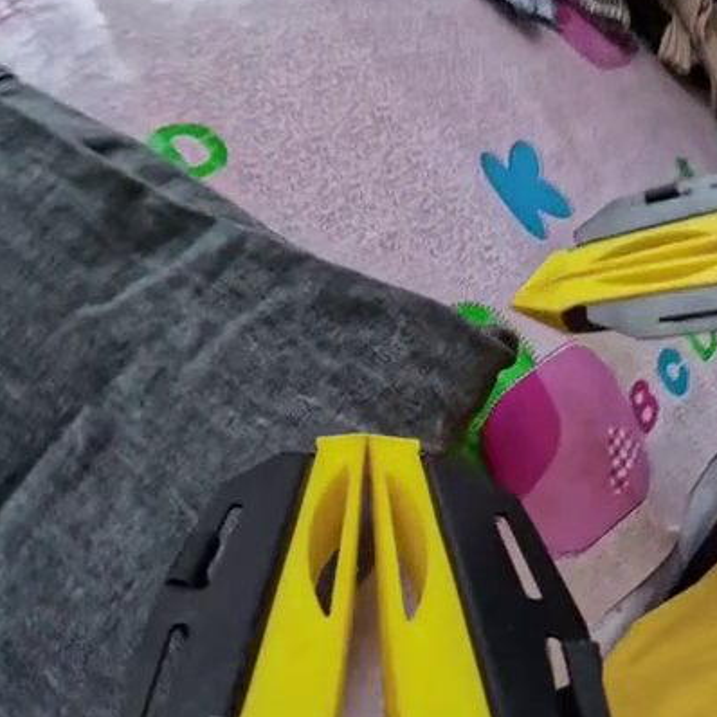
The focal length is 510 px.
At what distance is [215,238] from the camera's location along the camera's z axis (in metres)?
0.22

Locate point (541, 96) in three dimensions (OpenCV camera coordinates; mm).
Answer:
(159, -237, 408)

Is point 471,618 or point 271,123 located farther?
point 271,123

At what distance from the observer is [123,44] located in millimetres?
266

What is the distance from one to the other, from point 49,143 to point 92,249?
5.7 cm

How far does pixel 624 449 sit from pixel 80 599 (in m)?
0.34

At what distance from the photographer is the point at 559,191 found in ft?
1.24

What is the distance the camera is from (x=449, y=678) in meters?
0.06

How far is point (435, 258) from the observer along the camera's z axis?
31.0 cm

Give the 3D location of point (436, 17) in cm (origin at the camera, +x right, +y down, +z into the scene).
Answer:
(6.6, -29.3, 38.3)

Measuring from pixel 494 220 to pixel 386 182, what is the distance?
0.08 metres

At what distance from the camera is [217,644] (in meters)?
0.07

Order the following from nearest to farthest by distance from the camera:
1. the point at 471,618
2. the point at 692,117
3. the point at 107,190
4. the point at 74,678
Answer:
the point at 471,618 < the point at 74,678 < the point at 107,190 < the point at 692,117

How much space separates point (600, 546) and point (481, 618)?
0.944ft

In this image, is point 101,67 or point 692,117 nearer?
point 101,67

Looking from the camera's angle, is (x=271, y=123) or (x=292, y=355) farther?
(x=271, y=123)

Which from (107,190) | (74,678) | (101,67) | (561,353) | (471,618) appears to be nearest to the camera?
(471,618)

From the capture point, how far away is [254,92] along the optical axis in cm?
29.2

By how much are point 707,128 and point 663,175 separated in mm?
219

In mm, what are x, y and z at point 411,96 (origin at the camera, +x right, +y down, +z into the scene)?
(38, -189, 342)

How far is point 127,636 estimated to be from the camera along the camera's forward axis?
172mm

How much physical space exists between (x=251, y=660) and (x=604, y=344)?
0.35m

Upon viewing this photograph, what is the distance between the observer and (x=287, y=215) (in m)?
0.28
